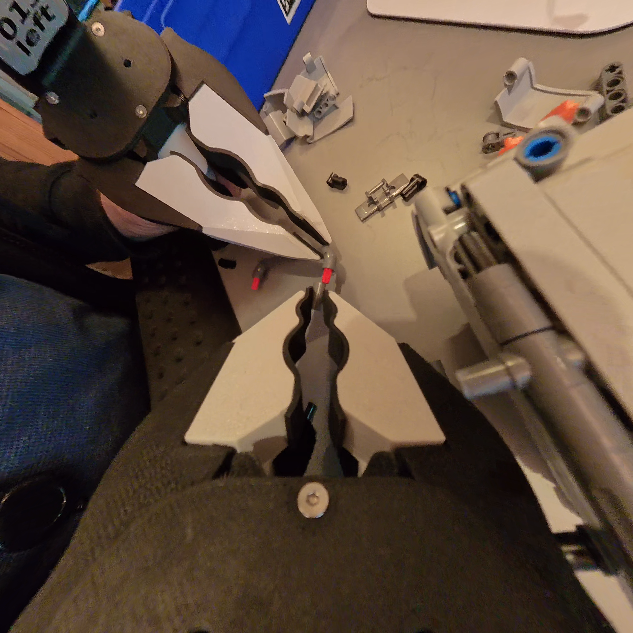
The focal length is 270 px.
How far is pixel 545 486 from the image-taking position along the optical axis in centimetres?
10.8

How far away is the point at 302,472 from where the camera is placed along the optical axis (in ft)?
0.523

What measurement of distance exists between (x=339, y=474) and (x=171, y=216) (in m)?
0.167

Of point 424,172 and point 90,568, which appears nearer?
point 90,568

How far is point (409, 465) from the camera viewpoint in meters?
0.059

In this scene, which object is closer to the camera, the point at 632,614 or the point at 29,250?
the point at 632,614

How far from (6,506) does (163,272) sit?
19.3 cm

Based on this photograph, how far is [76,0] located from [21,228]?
2.028 meters

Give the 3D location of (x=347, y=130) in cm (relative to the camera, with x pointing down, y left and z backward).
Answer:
(-15.4, -2.6, -21.9)

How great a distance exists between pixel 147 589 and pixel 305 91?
319 millimetres

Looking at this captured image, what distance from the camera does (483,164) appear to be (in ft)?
0.511

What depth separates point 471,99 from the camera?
17.0 centimetres

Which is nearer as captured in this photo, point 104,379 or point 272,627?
point 272,627

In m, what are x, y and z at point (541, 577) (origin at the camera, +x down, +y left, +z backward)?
(0.043, -0.037, -0.044)

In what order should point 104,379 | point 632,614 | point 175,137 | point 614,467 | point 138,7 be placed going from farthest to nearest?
point 138,7
point 104,379
point 175,137
point 632,614
point 614,467

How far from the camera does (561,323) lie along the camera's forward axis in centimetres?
4.7

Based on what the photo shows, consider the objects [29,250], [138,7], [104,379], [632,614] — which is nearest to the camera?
[632,614]

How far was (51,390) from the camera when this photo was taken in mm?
169

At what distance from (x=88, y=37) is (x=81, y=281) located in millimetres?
190

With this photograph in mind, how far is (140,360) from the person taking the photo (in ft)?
0.789

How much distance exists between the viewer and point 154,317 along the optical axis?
9.87 inches

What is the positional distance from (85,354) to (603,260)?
27.1cm

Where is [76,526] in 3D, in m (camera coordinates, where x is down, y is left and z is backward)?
(0.121, 0.138, -0.153)
